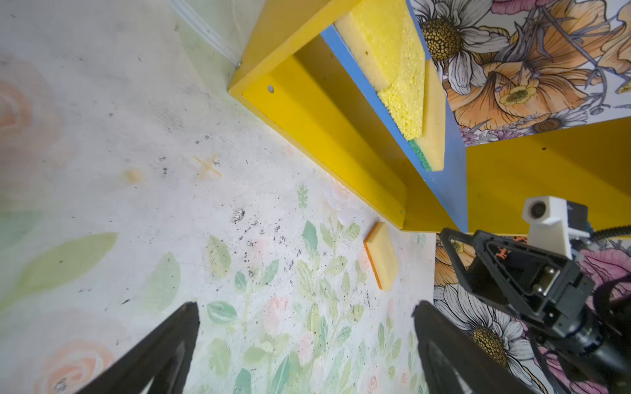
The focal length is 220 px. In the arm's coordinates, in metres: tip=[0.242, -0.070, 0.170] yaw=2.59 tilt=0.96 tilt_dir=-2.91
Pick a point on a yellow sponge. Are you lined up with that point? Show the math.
Yellow sponge: at (375, 29)
Where the gripper would land, going straight down: (182, 269)
Error right in the picture: about 0.073 m
Error up in the picture: about 0.174 m
Picture right, in the arm's axes = (cos(yaw), sin(yaw)) = (cos(2.59), sin(2.59)) = (-0.852, 0.524)
Picture up, in the arm's axes = (-sin(yaw), cos(yaw)) = (-0.524, -0.852)
Move = error right * picture right + error up * picture up = 0.073 * (-0.852, 0.524) + 0.174 * (-0.524, -0.852) = (-0.153, -0.110) m
New position = tip + move = (0.242, -0.070) + (-0.153, -0.110) = (0.089, -0.180) m
Distance to move = sqrt((-0.153)^2 + (-0.110)^2) = 0.188 m
Lined up (within 0.02 m)? 0.188 >= 0.02, so no
